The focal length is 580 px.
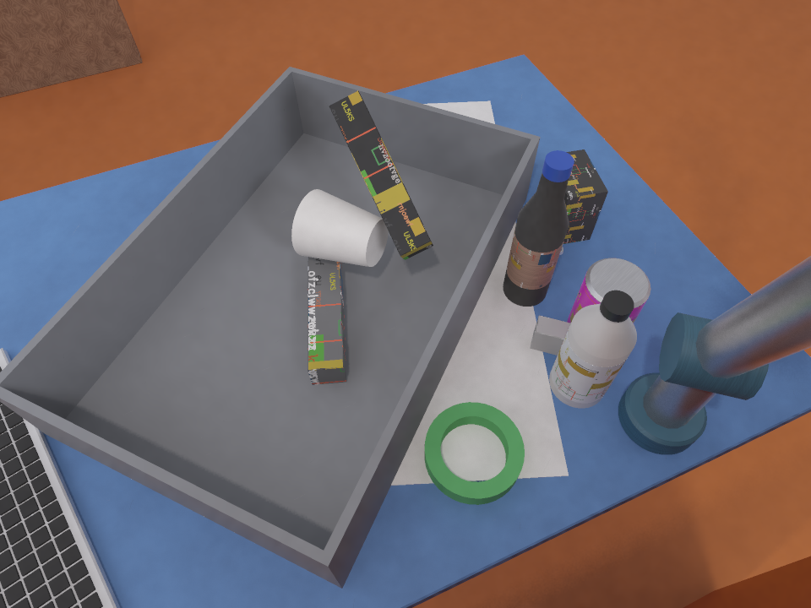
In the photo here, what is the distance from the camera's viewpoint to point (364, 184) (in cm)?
91.6

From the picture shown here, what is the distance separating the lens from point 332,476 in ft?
2.155

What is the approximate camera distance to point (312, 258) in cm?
78.3

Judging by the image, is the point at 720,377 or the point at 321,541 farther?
the point at 321,541

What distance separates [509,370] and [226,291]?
39.7cm

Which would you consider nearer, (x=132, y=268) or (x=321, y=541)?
(x=321, y=541)

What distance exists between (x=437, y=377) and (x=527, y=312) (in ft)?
0.559

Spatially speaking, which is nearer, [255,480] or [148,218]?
[255,480]

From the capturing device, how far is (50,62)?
2.048 meters

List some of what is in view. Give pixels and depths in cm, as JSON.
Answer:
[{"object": "box", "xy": [381, 176], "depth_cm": 69.1}]

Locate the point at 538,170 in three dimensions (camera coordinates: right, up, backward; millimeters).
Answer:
(213, 215, -933)

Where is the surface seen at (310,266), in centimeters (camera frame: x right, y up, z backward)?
(-12.7, 5.0, -77.6)

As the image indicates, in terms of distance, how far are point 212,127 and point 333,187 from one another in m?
1.258

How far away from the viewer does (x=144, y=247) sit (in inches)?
28.48

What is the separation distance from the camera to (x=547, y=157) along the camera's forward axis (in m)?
0.613

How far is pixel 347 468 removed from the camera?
26.07 inches

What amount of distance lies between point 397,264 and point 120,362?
384mm

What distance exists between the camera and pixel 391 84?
209.1cm
